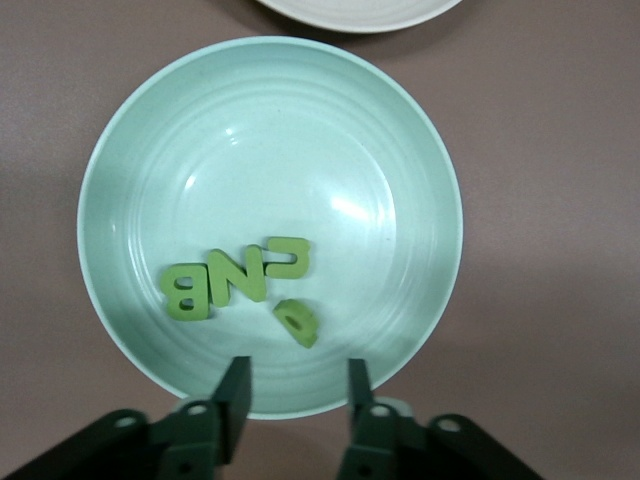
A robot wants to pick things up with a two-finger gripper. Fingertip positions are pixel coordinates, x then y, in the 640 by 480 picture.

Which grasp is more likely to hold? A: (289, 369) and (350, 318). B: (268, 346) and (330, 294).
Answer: B

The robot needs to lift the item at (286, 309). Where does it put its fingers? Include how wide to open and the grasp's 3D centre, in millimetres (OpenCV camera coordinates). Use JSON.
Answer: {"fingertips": [[273, 342], [325, 297]], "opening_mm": 40, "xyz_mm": [-14, 44, 224]}

